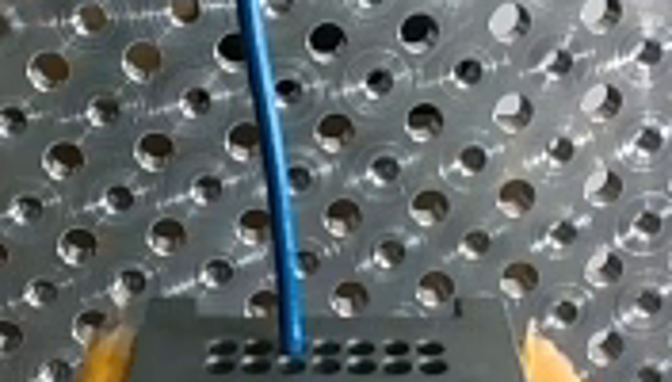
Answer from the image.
(1) What's the straight distance from the surface at x=399, y=246 over to the surface at x=605, y=196?
[A] 2.9 in
[B] 1.9 in
[C] 1.3 in
Solution: B
(2) Distance of the surface at x=40, y=338 from the lens?
[A] 10.3 in
[B] 5.9 in
Solution: A
(3) Depth of the surface at x=624, y=85 from the viewer?
[A] 4.1 in
[B] 10.2 in
[C] 6.4 in
[D] 2.6 in
Solution: B
(4) How far back from the lens is the surface at x=605, y=196?
[A] 6.2 in
[B] 10.6 in
Solution: B
(5) How far away from the viewer does the surface at x=410, y=303 sit?
[A] 10.6 in
[B] 4.9 in
[C] 2.3 in
Solution: A
(6) Under 5 in from the camera, the surface at x=532, y=78?
[A] Yes
[B] No
Solution: B
